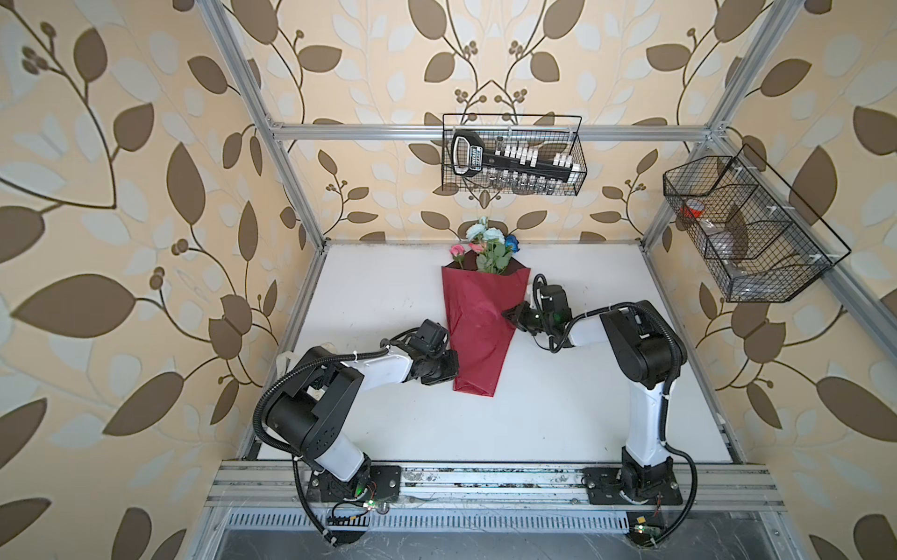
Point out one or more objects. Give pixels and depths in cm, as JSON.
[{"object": "black tool in basket", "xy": [470, 156], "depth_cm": 87.7}]
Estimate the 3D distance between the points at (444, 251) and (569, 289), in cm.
43.9
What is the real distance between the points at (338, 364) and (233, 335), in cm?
49.3
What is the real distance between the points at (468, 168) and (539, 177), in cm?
18.5
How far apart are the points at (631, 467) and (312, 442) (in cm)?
58.6
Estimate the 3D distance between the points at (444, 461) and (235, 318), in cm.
60.1
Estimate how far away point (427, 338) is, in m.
0.74
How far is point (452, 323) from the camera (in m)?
0.97
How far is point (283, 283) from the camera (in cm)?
104.3
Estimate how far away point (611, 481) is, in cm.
75.0
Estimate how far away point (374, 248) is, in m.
1.22
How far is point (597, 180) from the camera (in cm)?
106.6
